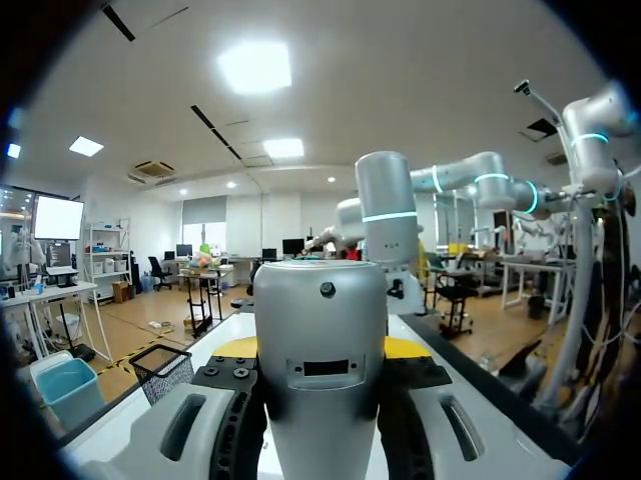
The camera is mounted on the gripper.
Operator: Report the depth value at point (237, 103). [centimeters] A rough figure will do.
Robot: 182 centimeters
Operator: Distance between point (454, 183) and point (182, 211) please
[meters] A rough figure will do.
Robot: 5.98 meters
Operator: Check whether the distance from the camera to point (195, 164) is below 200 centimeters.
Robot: No
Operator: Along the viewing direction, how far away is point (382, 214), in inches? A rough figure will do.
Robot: 13 inches
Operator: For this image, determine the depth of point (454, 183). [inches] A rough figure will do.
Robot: 24 inches
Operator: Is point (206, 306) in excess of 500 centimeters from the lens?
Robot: No
